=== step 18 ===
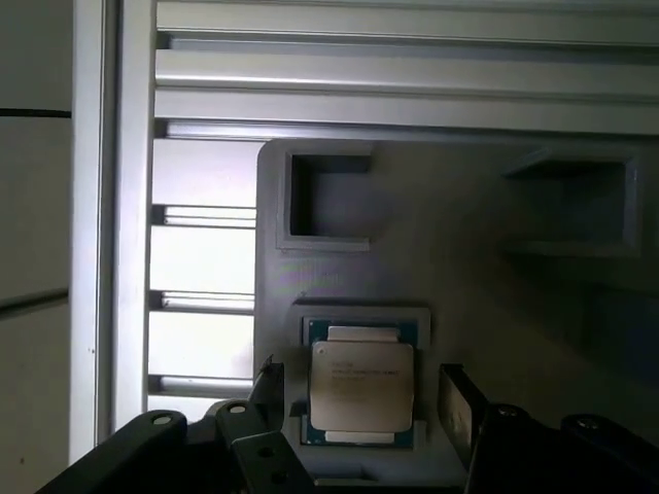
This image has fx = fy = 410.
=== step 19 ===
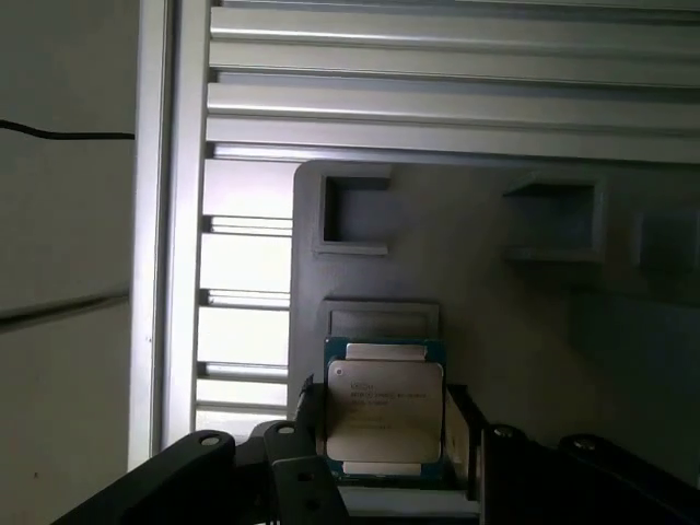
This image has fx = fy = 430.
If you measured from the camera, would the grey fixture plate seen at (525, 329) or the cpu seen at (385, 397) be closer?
The cpu
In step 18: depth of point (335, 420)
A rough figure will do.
Around 17 cm
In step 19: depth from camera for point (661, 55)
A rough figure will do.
Around 22 cm
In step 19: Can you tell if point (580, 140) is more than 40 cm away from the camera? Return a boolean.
False
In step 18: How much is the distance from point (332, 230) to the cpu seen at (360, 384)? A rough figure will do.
Around 7 cm
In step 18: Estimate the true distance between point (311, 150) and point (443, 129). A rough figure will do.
Around 7 cm
